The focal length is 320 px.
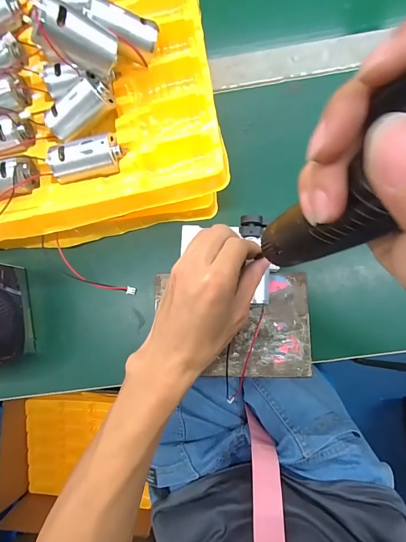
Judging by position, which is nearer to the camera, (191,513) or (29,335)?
(29,335)

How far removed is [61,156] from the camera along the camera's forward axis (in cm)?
28.4

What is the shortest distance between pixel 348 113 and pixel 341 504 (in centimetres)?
40.0

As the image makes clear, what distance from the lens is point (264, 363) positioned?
0.303 metres

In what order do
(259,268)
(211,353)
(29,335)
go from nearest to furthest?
(211,353), (259,268), (29,335)

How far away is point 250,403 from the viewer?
17.21 inches

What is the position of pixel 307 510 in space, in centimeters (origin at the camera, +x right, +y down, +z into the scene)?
(11.1, 25.4, 34.3)

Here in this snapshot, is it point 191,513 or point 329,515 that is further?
point 191,513

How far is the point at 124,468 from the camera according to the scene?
0.774 ft

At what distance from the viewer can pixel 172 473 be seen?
0.411 m

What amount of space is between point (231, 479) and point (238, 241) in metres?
0.327

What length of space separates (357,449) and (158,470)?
10.04 inches

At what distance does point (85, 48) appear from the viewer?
9.99 inches

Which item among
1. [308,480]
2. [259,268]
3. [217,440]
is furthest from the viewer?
[217,440]

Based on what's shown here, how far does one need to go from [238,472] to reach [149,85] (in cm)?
45.3

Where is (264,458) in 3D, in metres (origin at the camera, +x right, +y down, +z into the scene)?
(0.072, 0.218, 0.377)

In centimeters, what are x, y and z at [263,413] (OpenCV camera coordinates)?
(7.8, 18.4, 41.8)

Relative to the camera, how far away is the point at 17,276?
1.068 feet

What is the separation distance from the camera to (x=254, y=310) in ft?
1.025

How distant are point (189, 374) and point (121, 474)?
8.8 centimetres

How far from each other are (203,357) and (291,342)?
109 mm

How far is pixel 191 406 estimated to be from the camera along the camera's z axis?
428mm
